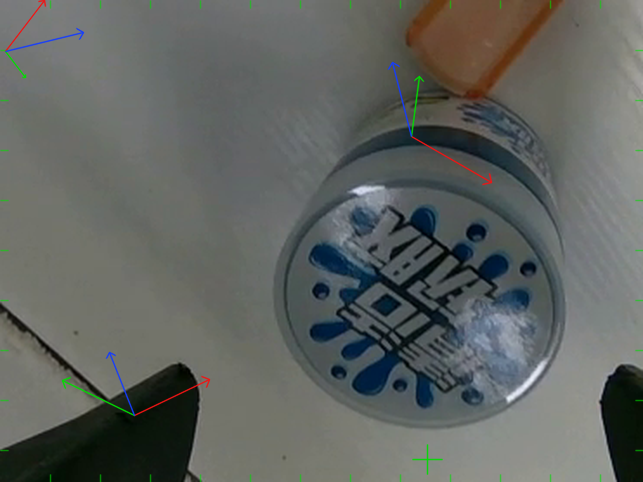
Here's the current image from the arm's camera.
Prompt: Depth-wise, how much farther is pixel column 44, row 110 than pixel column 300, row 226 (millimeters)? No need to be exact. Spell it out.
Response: eighty-three millimetres

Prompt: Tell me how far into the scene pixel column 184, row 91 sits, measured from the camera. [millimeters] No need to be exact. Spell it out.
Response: two hundred twelve millimetres

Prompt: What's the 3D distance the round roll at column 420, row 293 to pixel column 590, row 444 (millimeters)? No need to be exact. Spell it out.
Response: one hundred thirty-one millimetres

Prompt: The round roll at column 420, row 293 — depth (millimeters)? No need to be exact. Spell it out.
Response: one hundred forty-three millimetres

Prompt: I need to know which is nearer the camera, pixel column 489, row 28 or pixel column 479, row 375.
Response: pixel column 479, row 375

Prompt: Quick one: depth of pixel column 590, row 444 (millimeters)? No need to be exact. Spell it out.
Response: two hundred thirty millimetres

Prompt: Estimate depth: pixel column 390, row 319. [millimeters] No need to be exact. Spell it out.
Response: one hundred forty-seven millimetres

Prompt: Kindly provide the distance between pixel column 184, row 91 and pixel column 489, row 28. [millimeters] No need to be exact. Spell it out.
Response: ninety-two millimetres

